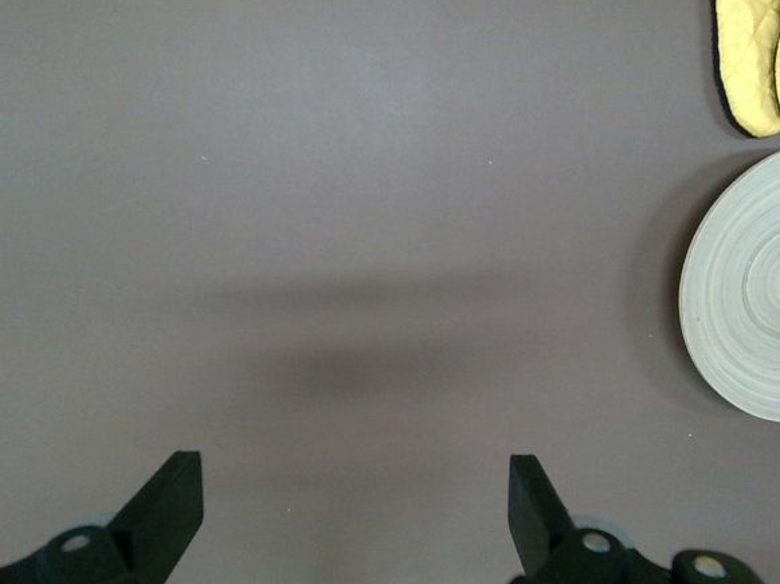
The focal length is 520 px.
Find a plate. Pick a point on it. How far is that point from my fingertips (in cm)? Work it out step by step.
Where the fingertips would meet: at (358, 464), depth ~ 16.4 cm
Plate: at (749, 274), depth ~ 53.8 cm
Ahead = object depth - fingertip depth = 53.8 - 16.4 = 37.4 cm
Right of the fingertips ~ 38.5 cm
Down from the fingertips ~ -5.5 cm
Straight-line distance = sqrt(ahead**2 + right**2 + down**2) = sqrt(37.4**2 + 38.5**2 + (-5.5)**2) = 54.0 cm
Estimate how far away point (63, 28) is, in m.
0.479
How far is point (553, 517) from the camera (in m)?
0.115
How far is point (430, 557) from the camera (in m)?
0.592
